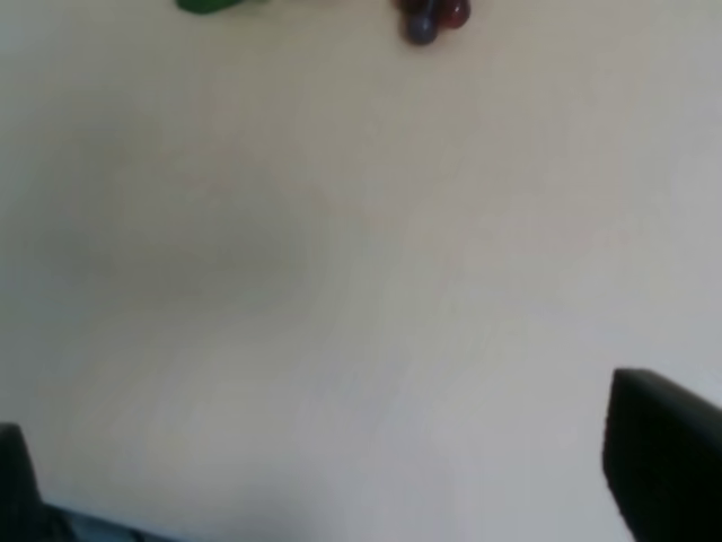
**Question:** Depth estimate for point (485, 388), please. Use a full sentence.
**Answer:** The image puts point (485, 388) at a depth of 34.1 cm.

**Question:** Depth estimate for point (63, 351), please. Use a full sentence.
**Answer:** The distance between the lens and point (63, 351) is 34.1 cm.

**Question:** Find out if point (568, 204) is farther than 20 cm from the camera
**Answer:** Yes

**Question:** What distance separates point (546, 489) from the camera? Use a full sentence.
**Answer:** Relative to the camera, point (546, 489) sits at a depth of 33.4 cm.

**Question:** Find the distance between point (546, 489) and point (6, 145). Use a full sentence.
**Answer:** Point (6, 145) lies at a distance from point (546, 489) of about 31.8 cm.

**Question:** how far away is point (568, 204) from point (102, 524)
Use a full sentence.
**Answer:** A string stretched from point (102, 524) to point (568, 204) would measure 27.6 cm.

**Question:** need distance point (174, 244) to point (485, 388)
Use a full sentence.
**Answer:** distance from point (174, 244) to point (485, 388) is roughly 17.1 cm

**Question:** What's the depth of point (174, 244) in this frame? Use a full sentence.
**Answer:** Relative to the camera, point (174, 244) sits at a depth of 34.9 cm.

